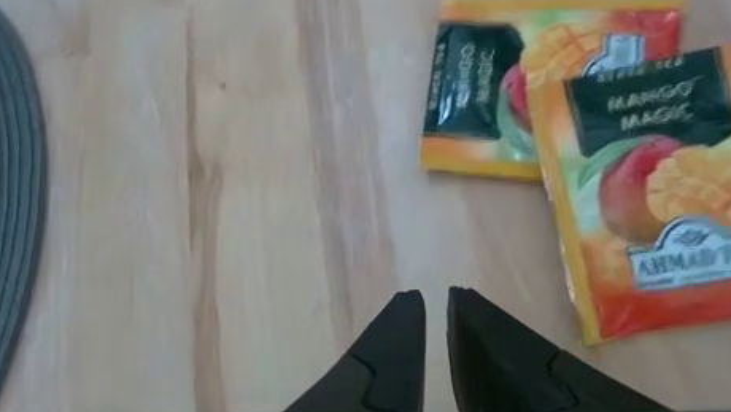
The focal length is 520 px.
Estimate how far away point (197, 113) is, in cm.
19.4
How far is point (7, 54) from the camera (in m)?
0.228
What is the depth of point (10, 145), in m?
0.210
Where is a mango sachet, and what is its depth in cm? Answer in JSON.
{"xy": [693, 233], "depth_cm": 13.5}
